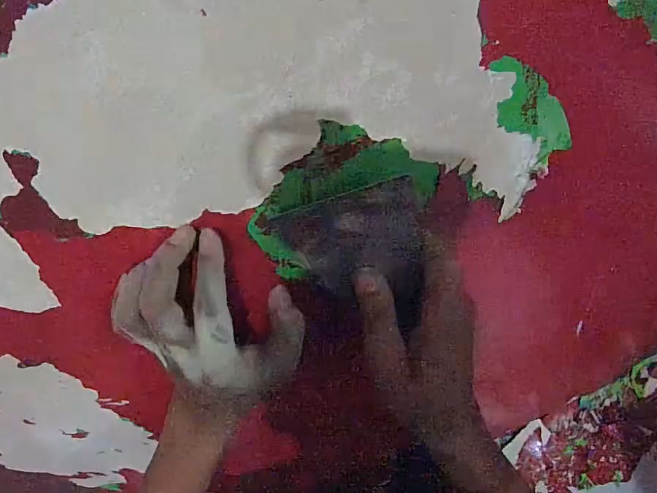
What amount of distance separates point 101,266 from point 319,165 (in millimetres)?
129

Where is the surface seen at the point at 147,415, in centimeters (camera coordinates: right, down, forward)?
(-15.3, 15.2, 35.6)

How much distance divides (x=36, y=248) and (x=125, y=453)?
1.109 feet

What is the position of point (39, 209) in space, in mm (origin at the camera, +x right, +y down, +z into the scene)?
(-136, -18, 183)

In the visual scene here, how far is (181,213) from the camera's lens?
213 millimetres

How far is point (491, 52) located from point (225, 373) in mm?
213

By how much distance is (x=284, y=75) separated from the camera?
17.5 centimetres

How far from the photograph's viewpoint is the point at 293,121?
19.3 cm

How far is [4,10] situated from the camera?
11.5cm

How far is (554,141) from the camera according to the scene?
0.24 metres

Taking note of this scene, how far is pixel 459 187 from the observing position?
0.819ft

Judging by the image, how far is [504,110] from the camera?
218mm

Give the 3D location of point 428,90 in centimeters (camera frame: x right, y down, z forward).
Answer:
(5.0, -7.1, 20.0)

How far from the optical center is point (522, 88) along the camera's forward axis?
0.21m

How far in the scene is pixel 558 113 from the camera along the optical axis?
22.9 cm
